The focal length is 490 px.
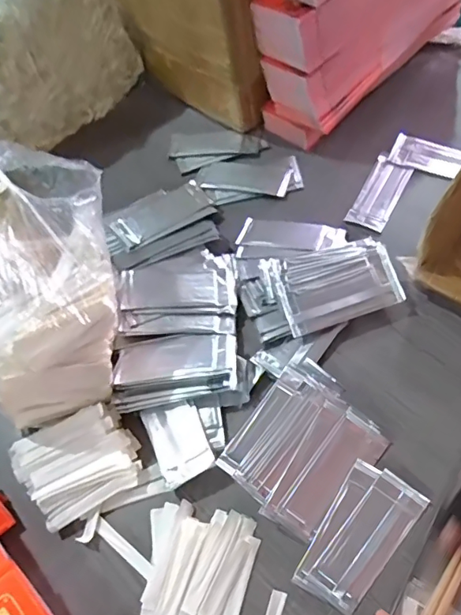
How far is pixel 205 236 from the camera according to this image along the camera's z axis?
592 millimetres

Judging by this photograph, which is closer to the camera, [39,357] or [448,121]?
[39,357]

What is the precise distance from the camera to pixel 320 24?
1.881ft

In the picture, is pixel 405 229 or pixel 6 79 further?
pixel 6 79

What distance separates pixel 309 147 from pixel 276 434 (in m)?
0.396

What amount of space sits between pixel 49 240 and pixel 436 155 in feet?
1.527

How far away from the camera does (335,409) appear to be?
1.455ft

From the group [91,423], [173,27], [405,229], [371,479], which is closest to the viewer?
[371,479]

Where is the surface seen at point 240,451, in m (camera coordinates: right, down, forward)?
(0.010, 0.139, 0.444)

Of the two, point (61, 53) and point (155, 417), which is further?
point (61, 53)

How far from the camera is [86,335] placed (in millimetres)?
450

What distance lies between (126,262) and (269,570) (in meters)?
0.366

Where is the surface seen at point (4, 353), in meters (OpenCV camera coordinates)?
(-0.192, 0.045, 0.439)

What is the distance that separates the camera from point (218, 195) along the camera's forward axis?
65.5cm

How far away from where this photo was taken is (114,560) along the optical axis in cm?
42.0

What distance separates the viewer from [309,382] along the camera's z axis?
468 millimetres

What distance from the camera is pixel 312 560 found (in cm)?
38.1

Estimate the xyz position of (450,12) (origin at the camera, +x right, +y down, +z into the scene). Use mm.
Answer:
(312, -401, 738)

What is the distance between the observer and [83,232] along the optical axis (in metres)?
0.452

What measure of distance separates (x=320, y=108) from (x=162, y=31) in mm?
214

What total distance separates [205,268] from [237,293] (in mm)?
47

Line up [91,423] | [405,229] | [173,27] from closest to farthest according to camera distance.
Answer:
1. [91,423]
2. [405,229]
3. [173,27]

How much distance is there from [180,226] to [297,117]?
205 millimetres
